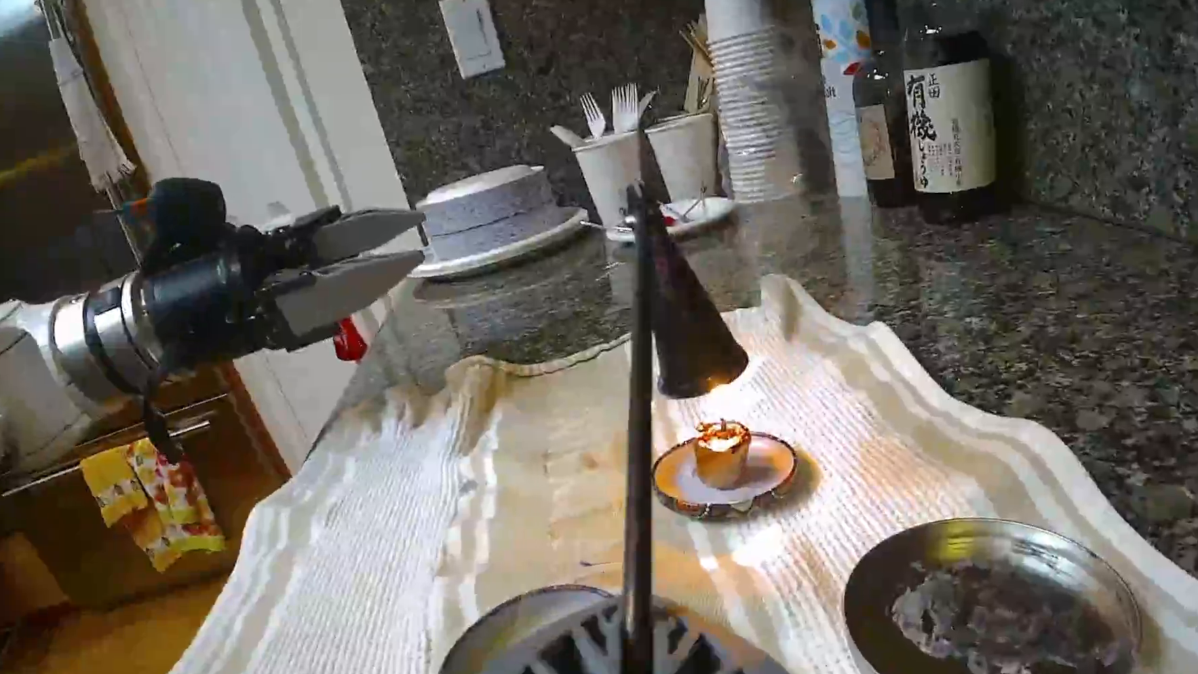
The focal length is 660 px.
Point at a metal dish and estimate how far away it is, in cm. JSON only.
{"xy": [979, 621], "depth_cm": 18.6}
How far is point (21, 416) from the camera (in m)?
0.36
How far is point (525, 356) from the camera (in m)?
0.51
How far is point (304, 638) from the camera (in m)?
0.26
